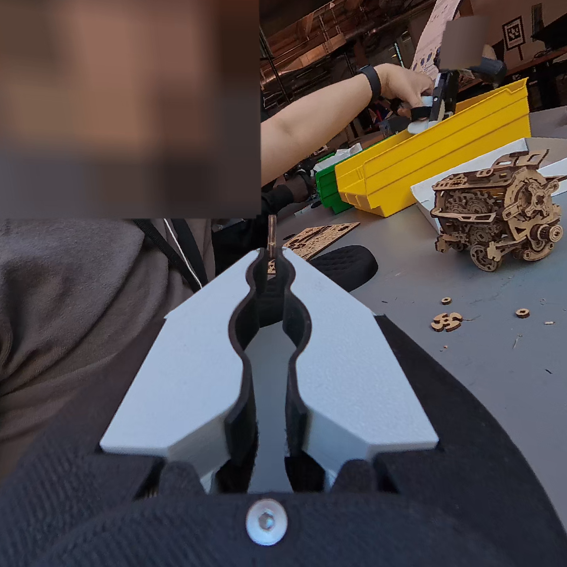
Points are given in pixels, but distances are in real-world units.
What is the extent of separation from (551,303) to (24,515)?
28.8 cm

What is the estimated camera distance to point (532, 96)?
15.232 feet

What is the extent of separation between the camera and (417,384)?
0.077 meters

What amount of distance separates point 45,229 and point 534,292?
0.341 meters

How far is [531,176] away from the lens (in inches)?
10.54

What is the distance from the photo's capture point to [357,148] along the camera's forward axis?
104.4 cm

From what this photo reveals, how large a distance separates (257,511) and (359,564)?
0.015 metres

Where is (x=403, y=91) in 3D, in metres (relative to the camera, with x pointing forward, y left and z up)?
(0.649, -0.222, 0.358)

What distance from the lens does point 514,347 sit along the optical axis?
219 millimetres

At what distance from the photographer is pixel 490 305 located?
266 mm

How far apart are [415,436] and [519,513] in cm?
1.8

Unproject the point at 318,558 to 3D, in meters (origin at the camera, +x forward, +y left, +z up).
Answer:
(0.047, -0.005, -0.036)

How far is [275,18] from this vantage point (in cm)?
455.9

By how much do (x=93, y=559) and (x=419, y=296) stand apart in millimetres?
317

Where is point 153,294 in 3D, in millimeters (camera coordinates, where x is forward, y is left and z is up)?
(300, 113, -9)

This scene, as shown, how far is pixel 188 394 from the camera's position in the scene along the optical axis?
0.074m

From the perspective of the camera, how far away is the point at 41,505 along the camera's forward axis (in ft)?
0.181
